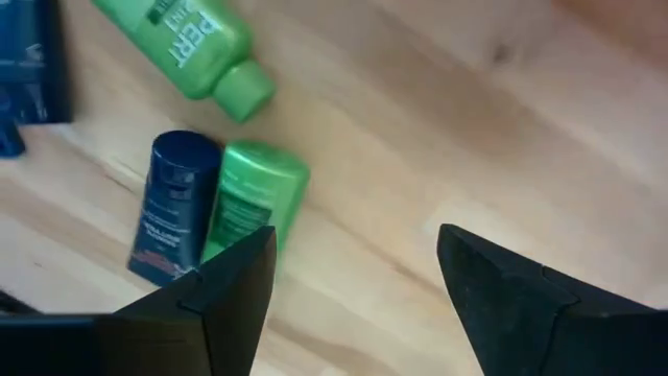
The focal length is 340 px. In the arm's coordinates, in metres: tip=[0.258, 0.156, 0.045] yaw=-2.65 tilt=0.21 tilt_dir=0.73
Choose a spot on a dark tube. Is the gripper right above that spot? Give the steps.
Dark tube: at (172, 210)
Where the gripper would land: (379, 181)
Error right in the picture ≈ -0.092 m
Error up in the picture ≈ -0.012 m
Picture right, in the arm's axes = (cos(yaw), sin(yaw)) = (cos(-2.65), sin(-2.65)) = (-0.882, -0.472)
Picture up, in the arm's axes = (-sin(yaw), cos(yaw)) = (0.472, -0.882)
Move = error right · picture right + error up · picture up = -0.092 · (-0.882, -0.472) + (-0.012) · (0.472, -0.882) = (0.075, 0.054) m
New position = tip + move = (0.258, 0.156) + (0.075, 0.054) = (0.333, 0.210) m
Distance to move = √(0.075² + 0.054²) = 0.092 m
Lined up (within 0.02 m)? 0.092 ≥ 0.02, so no
